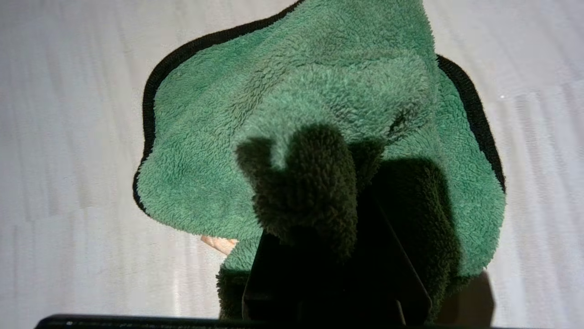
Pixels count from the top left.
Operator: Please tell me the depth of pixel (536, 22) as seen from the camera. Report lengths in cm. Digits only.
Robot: 13.6
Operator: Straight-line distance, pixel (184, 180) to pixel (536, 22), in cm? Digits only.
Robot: 17.5
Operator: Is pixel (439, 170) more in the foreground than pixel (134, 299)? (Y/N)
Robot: Y
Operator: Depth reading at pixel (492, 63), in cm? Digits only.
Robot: 13.7
